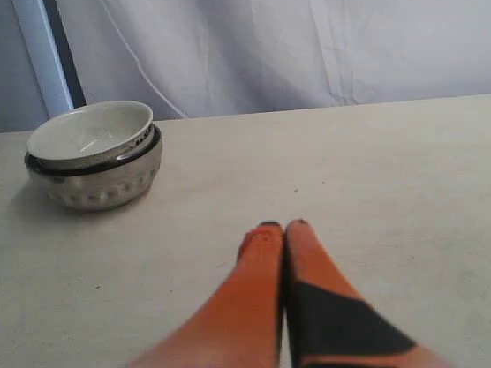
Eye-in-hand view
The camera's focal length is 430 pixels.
How long is a straight line from the fingertips to the metal bowl @ (95,184) in cm? Round it. 36 cm.
